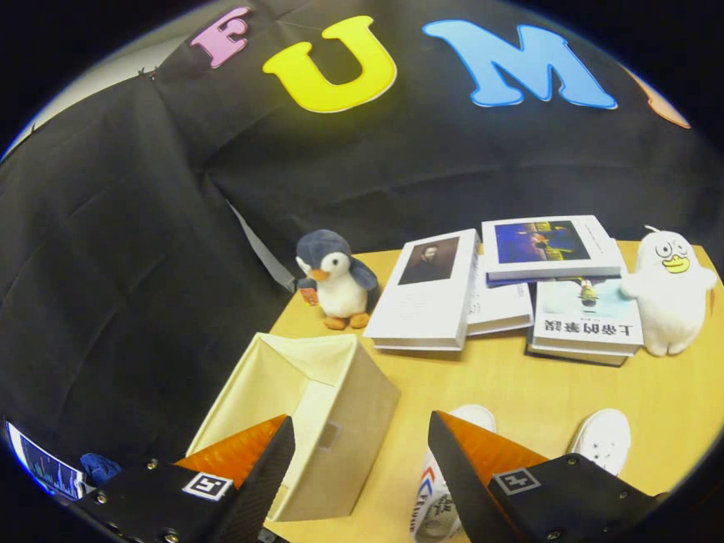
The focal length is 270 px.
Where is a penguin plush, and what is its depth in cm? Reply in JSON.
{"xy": [343, 280], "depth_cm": 51.5}
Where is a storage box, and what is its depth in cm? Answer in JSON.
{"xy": [309, 378], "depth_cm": 50.7}
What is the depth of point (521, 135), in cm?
38.1
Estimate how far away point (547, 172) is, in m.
0.418
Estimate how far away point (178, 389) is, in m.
0.800
